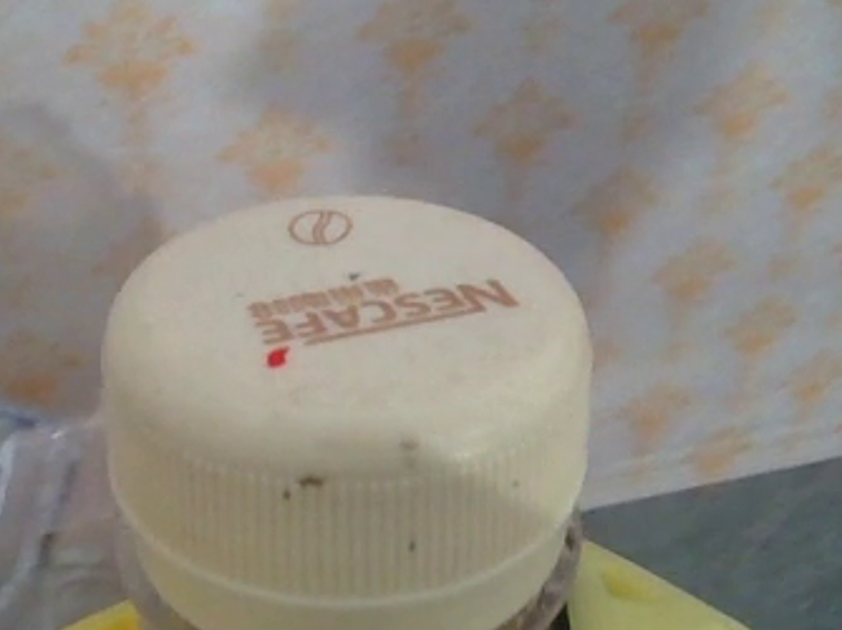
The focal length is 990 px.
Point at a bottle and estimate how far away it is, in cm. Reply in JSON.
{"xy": [346, 379], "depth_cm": 6.1}
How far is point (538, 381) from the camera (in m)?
0.063
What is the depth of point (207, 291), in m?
0.071
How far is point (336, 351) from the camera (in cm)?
6.4
